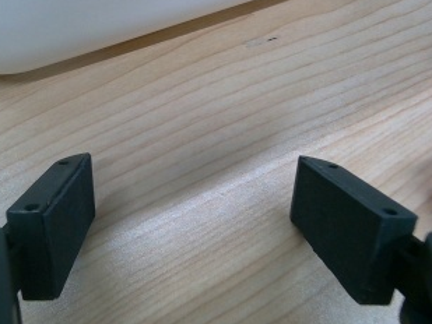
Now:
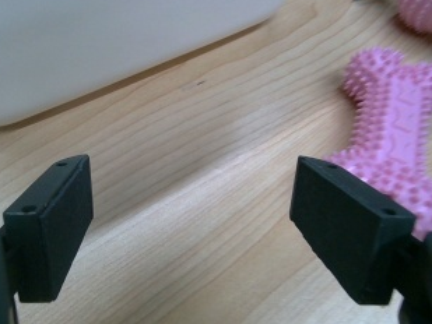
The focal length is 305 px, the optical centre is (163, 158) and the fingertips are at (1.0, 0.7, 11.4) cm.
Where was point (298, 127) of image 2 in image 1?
[412, 103]
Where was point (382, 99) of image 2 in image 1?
out of view
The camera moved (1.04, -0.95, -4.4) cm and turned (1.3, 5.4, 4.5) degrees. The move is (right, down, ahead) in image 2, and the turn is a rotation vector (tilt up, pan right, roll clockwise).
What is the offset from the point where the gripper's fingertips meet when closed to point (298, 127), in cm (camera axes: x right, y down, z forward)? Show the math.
Same point in image 1: (412, 103)
Lens distortion: small
With the camera's turn undone = (412, 103) rotated by (-1.3, -5.4, -4.5) degrees = (362, 97)
Parallax in x = 362 - 298 = 64 px
Pixels from centre = 362 - 163 = 199 px
Depth = (focal length · move right - pixels from centre · move ahead) / parallax = (305 · 1.04 - 199 · (-4.4)) / 64 = (317.2 - (-875.6)) / 64 = 1192.8 / 64 = 18.6 cm
Right of the camera = (x - centre x) · depth / focal length = (298 - 163) · 18.6 / 305 = 8.2 cm
Down from the camera = (y - centre y) · depth / focal length = (127 - 158) · 18.6 / 305 = -1.9 cm
From the fingertips = (right, down, depth) - fingertips = (8.2, -1.9, 18.6) - (1.0, 0.7, 11.4) = (7.2, -2.6, 7.2) cm
Is that point where the fingertips would close? no
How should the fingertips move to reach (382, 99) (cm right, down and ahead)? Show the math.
Same point in image 1: out of view, so can't triangulate
Depth by eye ≈ 16.1 cm
Right of the camera = (x - centre x) · depth / focal length = (382 - 163) · 16.1 / 305 = 11.6 cm
Down from the camera = (y - centre y) · depth / focal length = (99 - 158) · 16.1 / 305 = -3.1 cm
From the fingertips = (right, down, depth) - fingertips = (11.6, -3.1, 16.1) - (1.0, 0.7, 11.4) = (10.6, -3.8, 4.7) cm
Is that point where the fingertips would close? no
